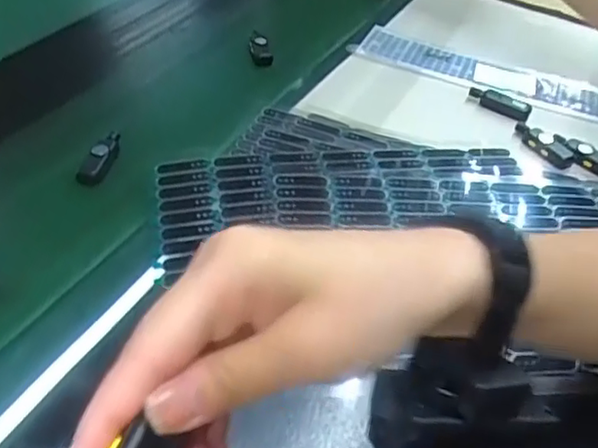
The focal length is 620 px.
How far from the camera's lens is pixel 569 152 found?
0.51 meters

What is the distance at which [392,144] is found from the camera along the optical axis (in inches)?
19.88

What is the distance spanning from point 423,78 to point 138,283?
0.36 metres

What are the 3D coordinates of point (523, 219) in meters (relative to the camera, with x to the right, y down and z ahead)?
(0.165, -0.003, 0.450)

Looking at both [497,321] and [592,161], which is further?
[592,161]

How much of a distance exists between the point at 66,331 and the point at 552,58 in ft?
2.07

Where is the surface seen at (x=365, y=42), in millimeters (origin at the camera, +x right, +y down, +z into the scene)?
(69, -189, 639)

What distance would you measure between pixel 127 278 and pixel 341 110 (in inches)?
9.80

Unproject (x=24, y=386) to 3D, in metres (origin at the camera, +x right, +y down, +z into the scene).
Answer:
(-0.146, 0.086, 0.331)

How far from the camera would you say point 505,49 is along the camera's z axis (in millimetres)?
747

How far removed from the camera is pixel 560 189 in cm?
47.8

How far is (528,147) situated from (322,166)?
186 mm

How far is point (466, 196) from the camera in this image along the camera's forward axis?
0.46m

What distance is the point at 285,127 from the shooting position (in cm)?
51.3

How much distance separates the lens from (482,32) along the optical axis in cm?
74.0

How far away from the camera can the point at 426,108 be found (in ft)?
1.90

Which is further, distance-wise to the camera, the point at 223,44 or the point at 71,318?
the point at 223,44

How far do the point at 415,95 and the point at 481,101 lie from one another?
6.2cm

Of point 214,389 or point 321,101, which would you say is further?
point 321,101

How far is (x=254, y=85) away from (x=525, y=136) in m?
0.28

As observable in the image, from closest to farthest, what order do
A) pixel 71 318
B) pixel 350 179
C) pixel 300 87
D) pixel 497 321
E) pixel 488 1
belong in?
pixel 497 321 → pixel 71 318 → pixel 350 179 → pixel 300 87 → pixel 488 1

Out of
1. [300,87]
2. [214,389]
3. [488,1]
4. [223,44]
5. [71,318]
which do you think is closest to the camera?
[214,389]

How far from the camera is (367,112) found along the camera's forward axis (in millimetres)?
553
